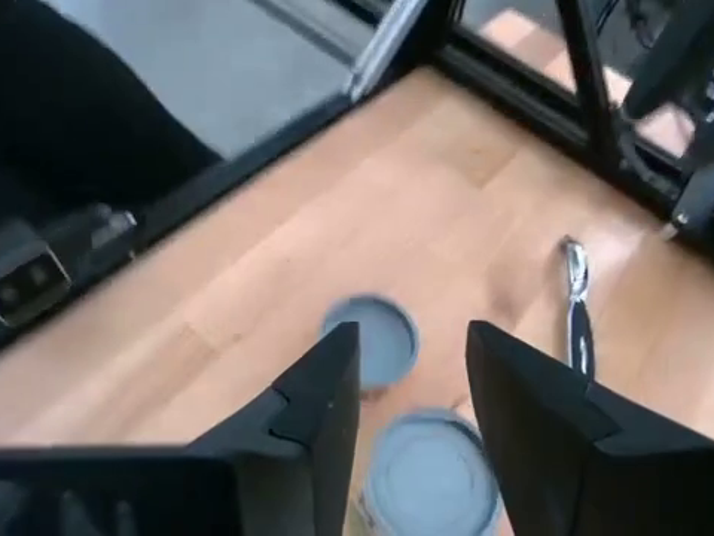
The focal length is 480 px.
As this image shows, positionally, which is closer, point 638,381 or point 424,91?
point 638,381

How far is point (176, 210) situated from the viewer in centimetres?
37.2

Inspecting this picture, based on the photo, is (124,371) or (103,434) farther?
(124,371)

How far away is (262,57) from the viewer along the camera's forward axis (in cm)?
165.1

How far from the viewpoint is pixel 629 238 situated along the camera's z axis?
0.431 m

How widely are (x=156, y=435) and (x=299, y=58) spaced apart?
1617mm

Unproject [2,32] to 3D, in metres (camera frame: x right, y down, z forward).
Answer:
(-0.404, -0.269, 0.558)

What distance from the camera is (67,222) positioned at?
0.305 m

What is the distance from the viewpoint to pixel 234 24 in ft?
5.644

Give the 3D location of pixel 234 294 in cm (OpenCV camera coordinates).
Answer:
(-8.7, 1.8, 34.5)

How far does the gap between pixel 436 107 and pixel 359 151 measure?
10.8 cm

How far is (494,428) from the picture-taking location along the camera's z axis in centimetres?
8.8

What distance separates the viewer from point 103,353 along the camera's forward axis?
31.0cm

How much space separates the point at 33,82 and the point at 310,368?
64.9 cm

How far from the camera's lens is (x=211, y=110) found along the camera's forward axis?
148.7 cm

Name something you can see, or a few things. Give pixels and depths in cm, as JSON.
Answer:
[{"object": "pineapple can", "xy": [427, 469], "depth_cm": 22.0}]

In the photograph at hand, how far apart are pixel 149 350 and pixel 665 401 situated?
0.368m
